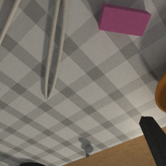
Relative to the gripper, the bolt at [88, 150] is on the right.
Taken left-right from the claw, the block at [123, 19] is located 0.06 m to the right.
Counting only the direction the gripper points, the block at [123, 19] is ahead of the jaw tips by 0.09 m.
